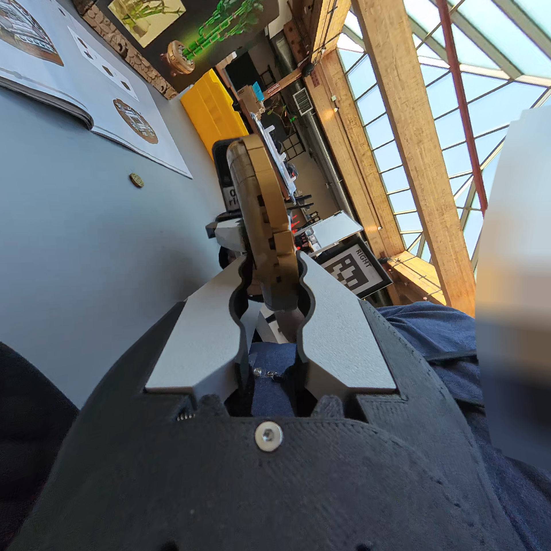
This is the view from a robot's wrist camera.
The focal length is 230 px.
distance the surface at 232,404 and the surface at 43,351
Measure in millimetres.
163
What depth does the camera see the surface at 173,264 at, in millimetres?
251
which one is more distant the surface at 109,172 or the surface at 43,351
surface at 109,172
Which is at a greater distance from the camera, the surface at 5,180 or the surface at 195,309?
surface at 5,180
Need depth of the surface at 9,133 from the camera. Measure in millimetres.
150
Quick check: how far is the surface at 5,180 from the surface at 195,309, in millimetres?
151
